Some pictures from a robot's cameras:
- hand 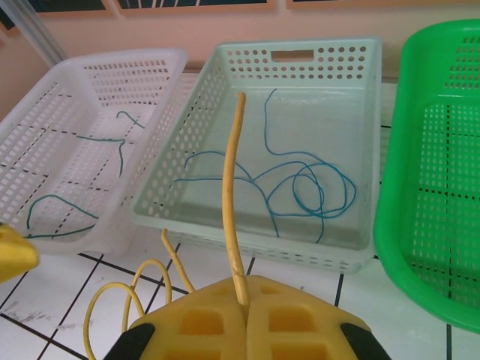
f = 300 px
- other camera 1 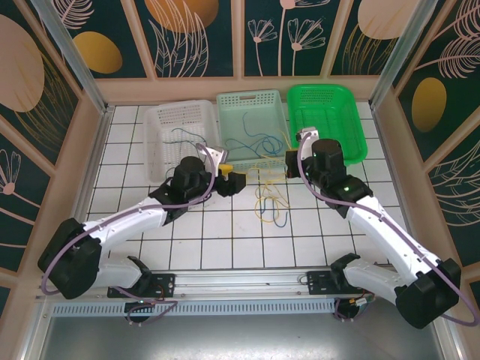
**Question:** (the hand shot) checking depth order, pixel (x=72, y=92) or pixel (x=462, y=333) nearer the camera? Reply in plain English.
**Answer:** In the comparison between pixel (x=72, y=92) and pixel (x=462, y=333), the closer to the camera is pixel (x=462, y=333).

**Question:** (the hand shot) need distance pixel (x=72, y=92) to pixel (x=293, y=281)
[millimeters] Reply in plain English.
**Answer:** The estimated distance from pixel (x=293, y=281) to pixel (x=72, y=92) is 503 mm.

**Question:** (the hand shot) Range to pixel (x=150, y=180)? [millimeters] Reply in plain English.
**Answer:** Pixel (x=150, y=180) is at a depth of 352 mm.

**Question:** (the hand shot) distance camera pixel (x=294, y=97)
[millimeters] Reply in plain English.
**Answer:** Relative to the camera, pixel (x=294, y=97) sits at a depth of 494 mm.

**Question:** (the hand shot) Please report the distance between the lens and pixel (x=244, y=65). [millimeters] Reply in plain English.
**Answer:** Measured from the camera, pixel (x=244, y=65) is 502 mm away.

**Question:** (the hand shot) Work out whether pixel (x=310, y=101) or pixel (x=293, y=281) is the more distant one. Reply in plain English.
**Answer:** Of pixel (x=310, y=101) and pixel (x=293, y=281), the camera is farther from pixel (x=310, y=101).

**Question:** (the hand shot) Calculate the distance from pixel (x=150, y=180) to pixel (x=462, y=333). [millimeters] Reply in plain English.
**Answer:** The vector from pixel (x=150, y=180) to pixel (x=462, y=333) has a length of 350 mm.

